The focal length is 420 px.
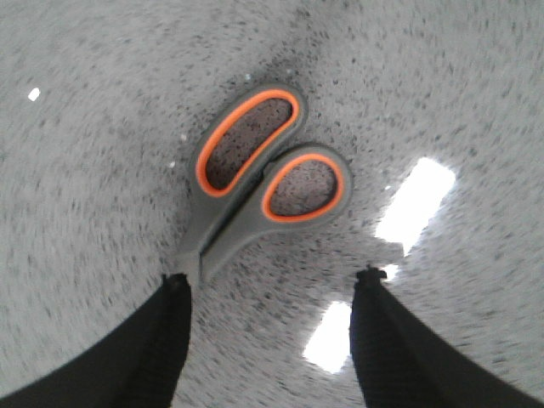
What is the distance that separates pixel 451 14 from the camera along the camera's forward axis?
0.22 m

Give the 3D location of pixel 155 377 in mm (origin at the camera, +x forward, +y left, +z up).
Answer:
(84, 23, -38)

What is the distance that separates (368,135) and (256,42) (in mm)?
78

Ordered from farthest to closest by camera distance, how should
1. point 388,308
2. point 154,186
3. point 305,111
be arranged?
point 154,186, point 305,111, point 388,308

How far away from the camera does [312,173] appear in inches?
8.82

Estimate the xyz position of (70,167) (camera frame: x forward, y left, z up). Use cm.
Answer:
(23.6, 11.3, 1.1)

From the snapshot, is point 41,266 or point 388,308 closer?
point 388,308

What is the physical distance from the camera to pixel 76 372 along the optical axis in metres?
0.07

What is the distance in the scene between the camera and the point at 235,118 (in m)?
0.22

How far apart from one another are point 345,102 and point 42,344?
215 millimetres

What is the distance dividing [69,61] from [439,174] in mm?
210

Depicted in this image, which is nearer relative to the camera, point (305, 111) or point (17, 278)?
point (305, 111)

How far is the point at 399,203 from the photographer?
0.22 meters

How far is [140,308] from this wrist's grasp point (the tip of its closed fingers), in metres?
0.04

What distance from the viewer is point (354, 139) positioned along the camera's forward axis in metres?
0.22

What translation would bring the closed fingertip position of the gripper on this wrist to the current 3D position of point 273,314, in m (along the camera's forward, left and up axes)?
(0.108, -0.001, -0.035)

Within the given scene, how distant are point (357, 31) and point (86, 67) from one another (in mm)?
149

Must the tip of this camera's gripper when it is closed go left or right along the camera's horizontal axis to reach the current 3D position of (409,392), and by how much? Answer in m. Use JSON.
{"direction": "right", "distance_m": 0.025}

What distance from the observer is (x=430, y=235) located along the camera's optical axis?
0.22m

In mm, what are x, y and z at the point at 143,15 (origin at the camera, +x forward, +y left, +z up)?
(232, 71, 94)

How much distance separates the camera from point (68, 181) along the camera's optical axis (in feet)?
0.78

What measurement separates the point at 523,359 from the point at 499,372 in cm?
1.3

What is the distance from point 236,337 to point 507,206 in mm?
155

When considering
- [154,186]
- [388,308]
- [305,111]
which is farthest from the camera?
[154,186]

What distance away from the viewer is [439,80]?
216 millimetres

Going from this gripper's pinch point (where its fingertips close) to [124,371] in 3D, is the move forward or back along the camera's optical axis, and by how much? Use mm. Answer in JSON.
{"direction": "back", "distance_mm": 47}
